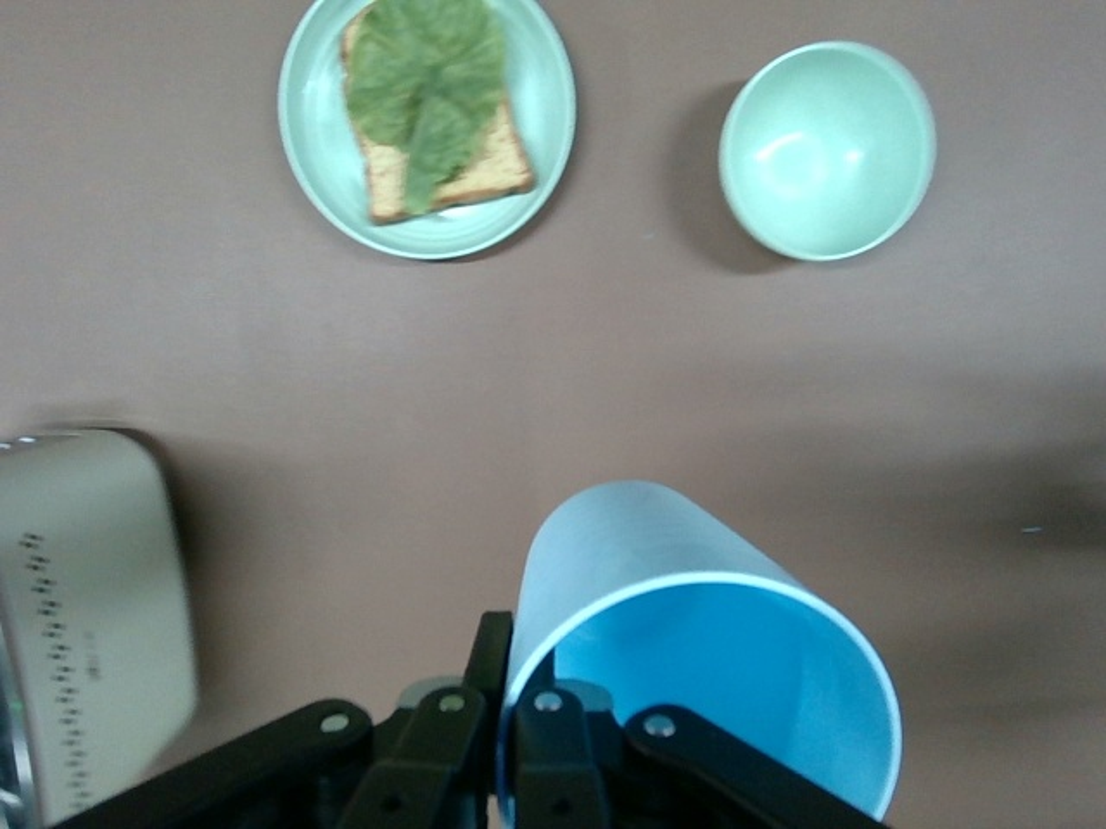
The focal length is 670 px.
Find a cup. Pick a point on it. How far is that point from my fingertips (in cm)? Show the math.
Where the fingertips would meet: at (516, 675), depth ≈ 16.4 cm
Cup: at (654, 605), depth ≈ 20.4 cm
Forward = object depth − fingertip depth = 20.4 − 16.4 = 4.0 cm
Right of the fingertips ≈ 3.9 cm
Down from the fingertips ≈ -0.6 cm
Distance = √(forward² + right² + down²) = √(4.0² + 3.9² + (-0.6)²) = 5.6 cm
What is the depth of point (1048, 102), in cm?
47.8
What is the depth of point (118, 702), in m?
0.423
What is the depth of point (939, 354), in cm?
50.3
